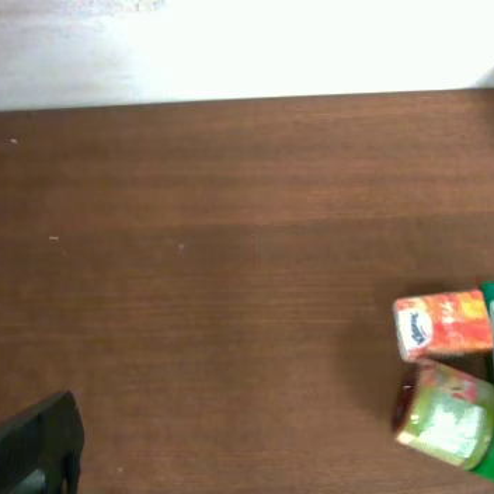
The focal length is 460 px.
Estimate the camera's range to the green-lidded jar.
321 mm
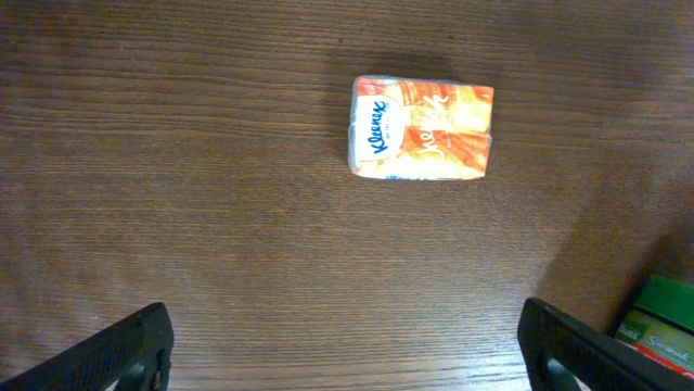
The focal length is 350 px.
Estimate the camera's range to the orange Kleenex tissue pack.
190 mm
